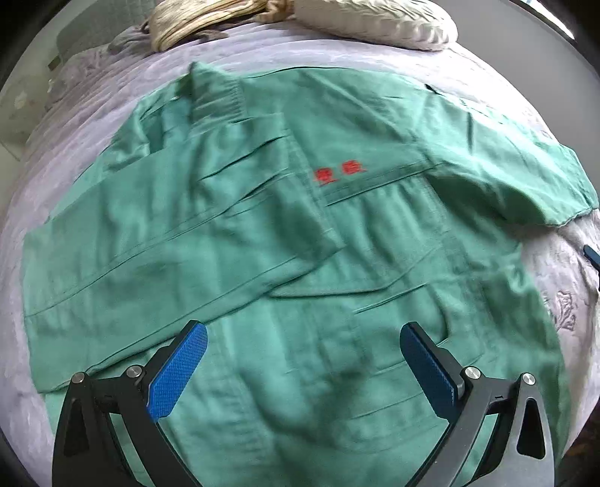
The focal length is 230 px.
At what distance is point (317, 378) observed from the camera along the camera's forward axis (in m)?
0.12

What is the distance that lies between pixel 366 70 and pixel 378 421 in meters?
0.34

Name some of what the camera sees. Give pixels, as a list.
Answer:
- bed (94, 124)

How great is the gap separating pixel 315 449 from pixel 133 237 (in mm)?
199

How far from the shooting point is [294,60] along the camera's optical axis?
0.23m

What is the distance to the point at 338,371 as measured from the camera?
12.1cm

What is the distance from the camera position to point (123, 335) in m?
0.13

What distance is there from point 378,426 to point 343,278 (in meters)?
0.10

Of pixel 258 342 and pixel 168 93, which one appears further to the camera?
pixel 168 93

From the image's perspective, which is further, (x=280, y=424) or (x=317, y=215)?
(x=317, y=215)

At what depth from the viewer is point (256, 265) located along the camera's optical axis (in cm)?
14.4

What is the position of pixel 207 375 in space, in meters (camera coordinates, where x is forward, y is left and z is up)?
(0.123, 0.059, -0.076)

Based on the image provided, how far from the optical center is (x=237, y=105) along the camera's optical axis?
19.1 cm

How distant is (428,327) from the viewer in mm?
125

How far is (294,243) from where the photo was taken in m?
0.15

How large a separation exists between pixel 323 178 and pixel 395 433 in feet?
0.58

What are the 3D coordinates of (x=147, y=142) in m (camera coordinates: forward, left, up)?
(0.188, 0.166, 0.122)

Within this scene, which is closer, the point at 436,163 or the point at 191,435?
the point at 191,435
